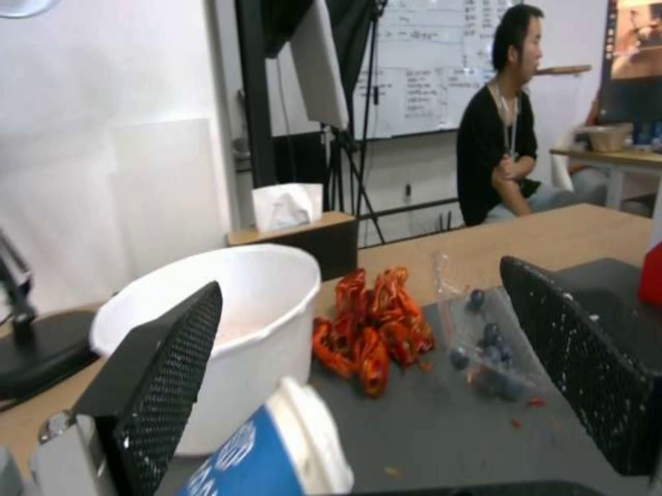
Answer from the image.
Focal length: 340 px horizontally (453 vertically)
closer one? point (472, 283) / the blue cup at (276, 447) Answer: The blue cup at (276, 447).
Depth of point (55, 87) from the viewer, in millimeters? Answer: Roughly 525 mm.
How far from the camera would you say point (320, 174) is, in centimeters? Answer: Roughly 258.1 cm.
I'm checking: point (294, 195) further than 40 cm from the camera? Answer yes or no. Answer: Yes.
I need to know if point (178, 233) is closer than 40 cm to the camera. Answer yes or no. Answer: No.
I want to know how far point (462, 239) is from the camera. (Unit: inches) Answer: Roughly 28.8 in.
